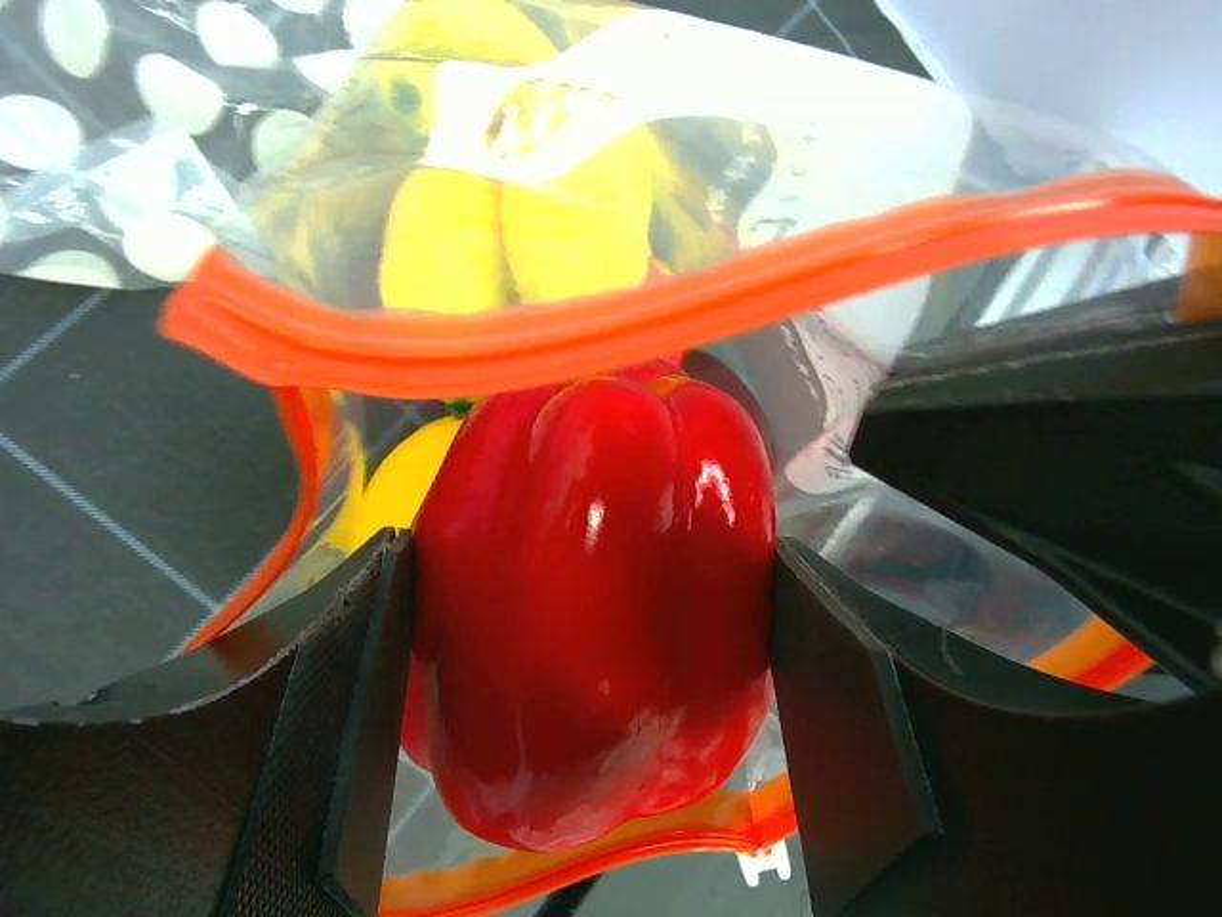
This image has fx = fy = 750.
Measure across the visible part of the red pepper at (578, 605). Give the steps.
Physical span ~ 6.0 cm
Edges: (417, 599), (768, 614)
Span in pixels = sqrt((768 - 417)**2 + (614 - 599)**2) = 351 px
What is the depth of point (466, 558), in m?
0.118
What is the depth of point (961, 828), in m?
0.066
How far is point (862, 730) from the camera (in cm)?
9.0
